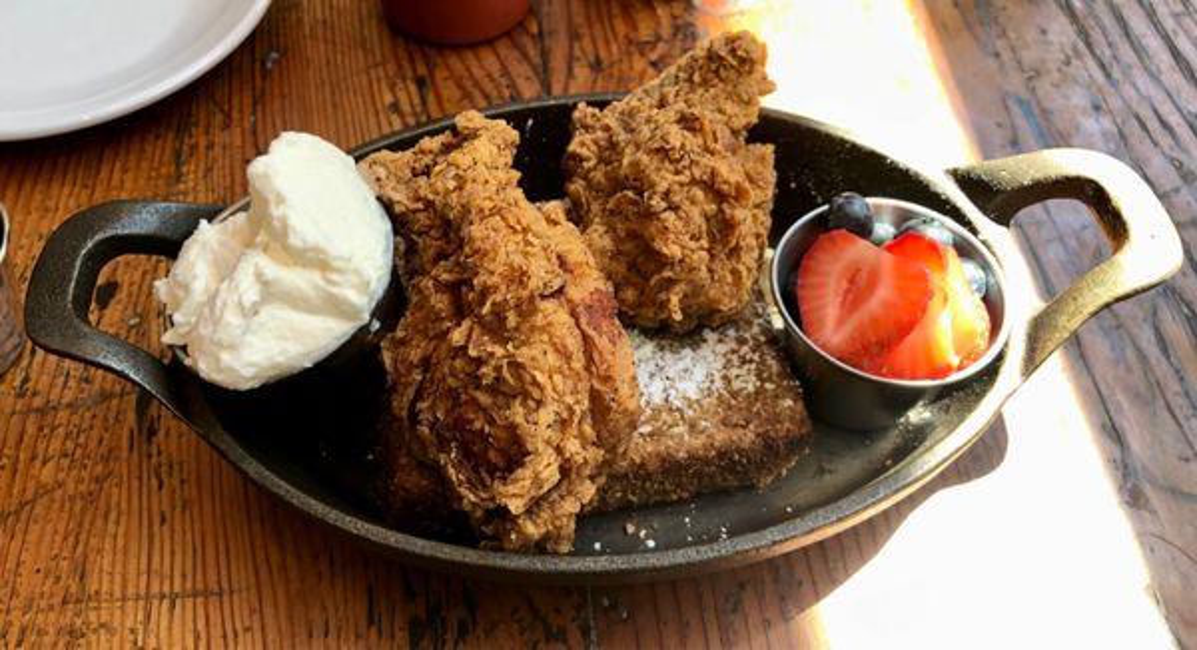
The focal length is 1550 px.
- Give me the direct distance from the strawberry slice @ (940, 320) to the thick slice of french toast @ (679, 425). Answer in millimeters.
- Roughly 75 millimeters
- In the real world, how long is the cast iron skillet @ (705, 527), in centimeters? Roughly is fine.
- Roughly 30 centimeters
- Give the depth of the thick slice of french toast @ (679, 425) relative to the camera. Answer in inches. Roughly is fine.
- Roughly 16 inches
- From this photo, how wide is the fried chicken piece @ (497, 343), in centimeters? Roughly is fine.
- Roughly 6 centimeters
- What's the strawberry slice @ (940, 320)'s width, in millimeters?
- Roughly 33 millimeters
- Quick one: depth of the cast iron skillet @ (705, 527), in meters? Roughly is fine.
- Roughly 0.41 meters
